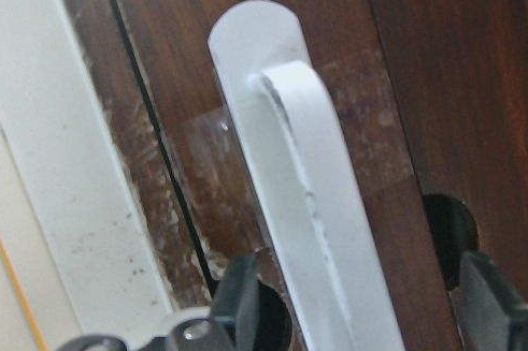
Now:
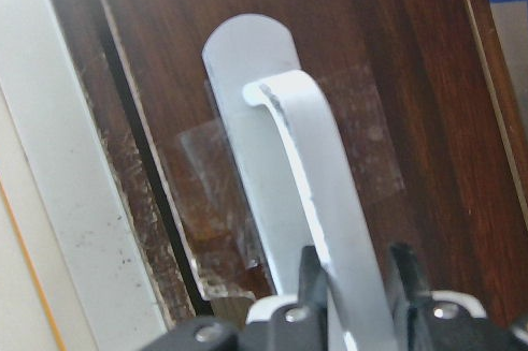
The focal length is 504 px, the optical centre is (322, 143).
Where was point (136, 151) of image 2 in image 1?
[149, 129]
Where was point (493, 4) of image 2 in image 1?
out of view
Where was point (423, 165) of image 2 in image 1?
[519, 151]
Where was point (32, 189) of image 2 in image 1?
[13, 177]
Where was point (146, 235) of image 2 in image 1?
[164, 241]
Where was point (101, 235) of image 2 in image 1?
[105, 238]
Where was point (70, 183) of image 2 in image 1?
[63, 169]
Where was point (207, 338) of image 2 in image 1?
on the gripper
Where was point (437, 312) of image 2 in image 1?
on the gripper
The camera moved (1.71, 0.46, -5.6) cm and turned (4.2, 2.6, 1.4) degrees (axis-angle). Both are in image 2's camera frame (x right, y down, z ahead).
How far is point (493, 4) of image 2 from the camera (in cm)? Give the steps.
Same point in image 1: out of view, so can't triangulate
Depth by eye ≈ 26.6 cm
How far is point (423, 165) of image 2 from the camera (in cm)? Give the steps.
Same point in image 1: (519, 151)
Lens distortion: small
Without the rotation = (519, 151) rotated by (-4.2, -2.6, -1.4) degrees = (494, 183)
Parallax in x = 494 - 423 = 71 px
Pixels from centre = 494 - 322 = 172 px
Depth = (focal length · move right - pixels from centre · move ahead) / parallax = (504 · 1.71 - 172 · (-5.6)) / 71 = (861.84 - (-963.2)) / 71 = 1825.04 / 71 = 25.7 cm
